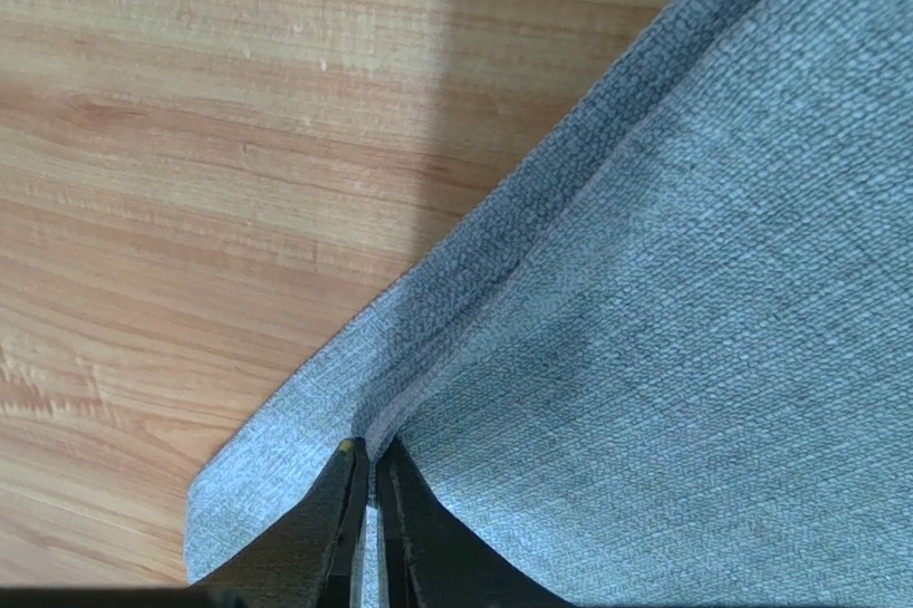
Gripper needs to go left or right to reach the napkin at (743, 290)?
right
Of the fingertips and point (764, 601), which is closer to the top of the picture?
the fingertips
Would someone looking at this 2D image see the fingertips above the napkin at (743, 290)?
no
